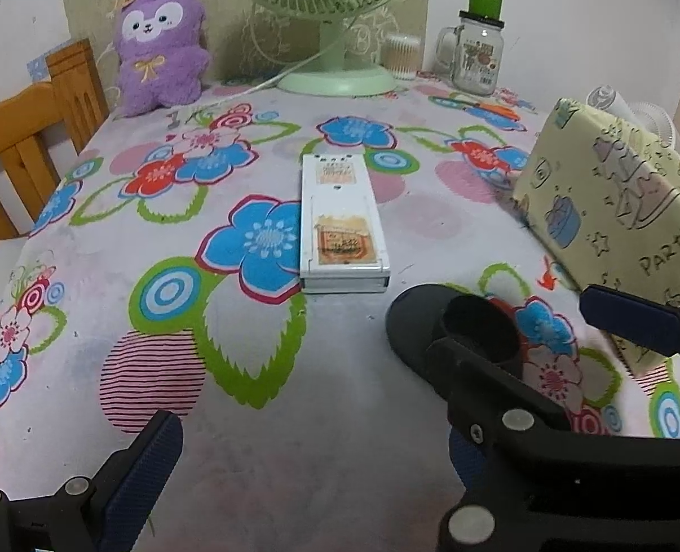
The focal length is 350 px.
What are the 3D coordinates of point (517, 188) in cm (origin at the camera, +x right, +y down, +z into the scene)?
(13.0, -6.7, 22.6)

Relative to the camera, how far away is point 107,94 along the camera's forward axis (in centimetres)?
42.5

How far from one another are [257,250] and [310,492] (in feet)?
0.443

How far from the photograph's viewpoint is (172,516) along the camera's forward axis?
9.8cm

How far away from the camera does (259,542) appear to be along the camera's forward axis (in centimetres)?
9.5

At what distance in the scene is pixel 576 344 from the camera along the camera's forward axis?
0.162 metres

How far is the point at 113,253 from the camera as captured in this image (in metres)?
0.196

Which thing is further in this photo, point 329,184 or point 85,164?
point 85,164

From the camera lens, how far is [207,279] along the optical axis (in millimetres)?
182

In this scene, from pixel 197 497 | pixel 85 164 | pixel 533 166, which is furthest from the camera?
pixel 85 164

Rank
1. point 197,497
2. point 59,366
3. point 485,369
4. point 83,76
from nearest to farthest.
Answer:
point 485,369
point 197,497
point 59,366
point 83,76

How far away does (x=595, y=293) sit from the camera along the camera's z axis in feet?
0.409

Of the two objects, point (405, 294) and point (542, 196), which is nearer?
point (405, 294)

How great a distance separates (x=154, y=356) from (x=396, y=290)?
12.7 cm

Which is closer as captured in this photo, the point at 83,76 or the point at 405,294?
the point at 405,294

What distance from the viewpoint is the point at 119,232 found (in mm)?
211

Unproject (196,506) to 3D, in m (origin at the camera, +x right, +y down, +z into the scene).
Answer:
(-0.054, 0.087, 0.102)

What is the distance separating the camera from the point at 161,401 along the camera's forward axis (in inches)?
5.16

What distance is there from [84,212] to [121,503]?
0.858 feet

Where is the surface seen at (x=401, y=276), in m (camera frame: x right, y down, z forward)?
(0.034, 0.000, 0.188)

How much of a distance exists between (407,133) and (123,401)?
33.0 cm

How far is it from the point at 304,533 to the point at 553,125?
256mm

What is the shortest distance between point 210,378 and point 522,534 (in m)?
0.137
